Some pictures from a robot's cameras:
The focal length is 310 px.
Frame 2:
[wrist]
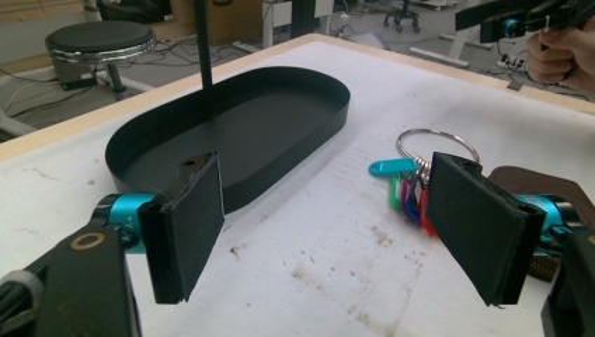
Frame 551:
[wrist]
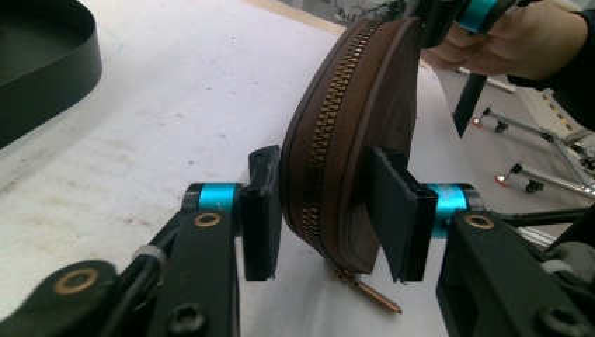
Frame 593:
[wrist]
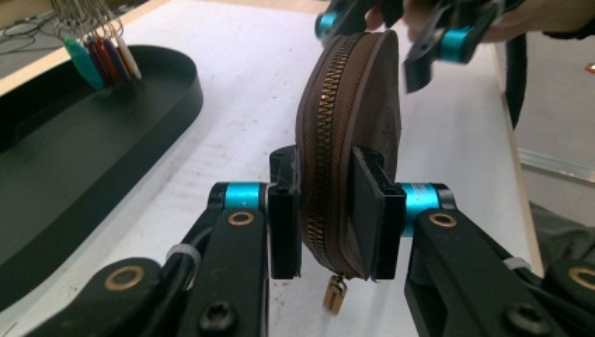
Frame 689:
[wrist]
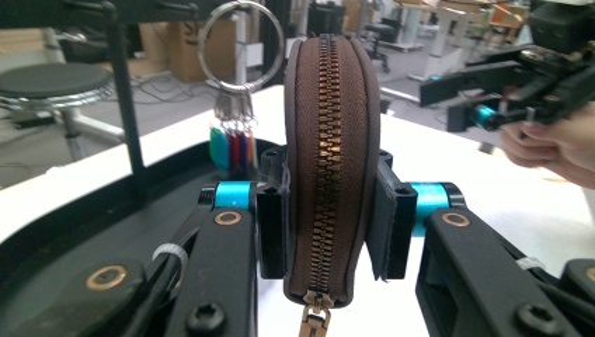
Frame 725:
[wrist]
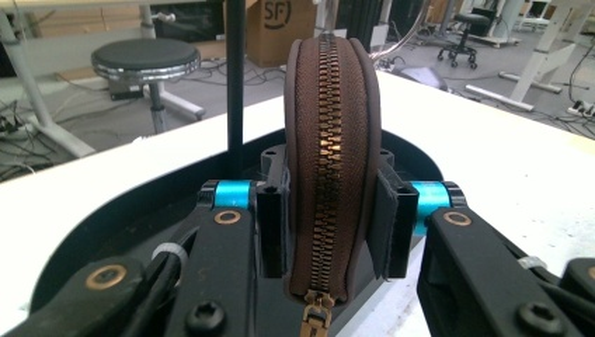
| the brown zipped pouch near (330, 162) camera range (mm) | 82 |
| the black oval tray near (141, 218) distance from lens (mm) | 218 |
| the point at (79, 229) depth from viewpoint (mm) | 177 |
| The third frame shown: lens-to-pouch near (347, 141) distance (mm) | 93 |
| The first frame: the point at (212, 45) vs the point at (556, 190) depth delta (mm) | 2227 |
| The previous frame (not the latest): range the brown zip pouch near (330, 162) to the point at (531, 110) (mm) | 229 |
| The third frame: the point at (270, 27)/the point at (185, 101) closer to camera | point at (185, 101) |
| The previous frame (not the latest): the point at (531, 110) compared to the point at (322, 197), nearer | point at (322, 197) |
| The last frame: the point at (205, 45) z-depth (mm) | 2451 |
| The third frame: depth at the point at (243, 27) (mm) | 433 |
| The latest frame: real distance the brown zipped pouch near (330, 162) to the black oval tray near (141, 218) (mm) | 186 |
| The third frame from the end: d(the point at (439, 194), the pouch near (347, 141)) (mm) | 30 |
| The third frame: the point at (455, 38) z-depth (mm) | 146 |
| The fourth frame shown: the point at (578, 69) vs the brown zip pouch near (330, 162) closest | brown zip pouch near (330, 162) |
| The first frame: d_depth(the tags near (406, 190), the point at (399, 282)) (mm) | 52 |
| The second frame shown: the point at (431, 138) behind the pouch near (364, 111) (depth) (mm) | 184 |
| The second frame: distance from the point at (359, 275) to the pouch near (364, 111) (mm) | 94 |
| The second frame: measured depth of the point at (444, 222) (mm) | 79 |
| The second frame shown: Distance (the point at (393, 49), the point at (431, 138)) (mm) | 199 |
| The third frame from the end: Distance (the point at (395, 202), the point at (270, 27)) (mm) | 421 |
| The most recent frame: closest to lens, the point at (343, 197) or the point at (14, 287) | point at (343, 197) |
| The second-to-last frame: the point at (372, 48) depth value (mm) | 3612 |
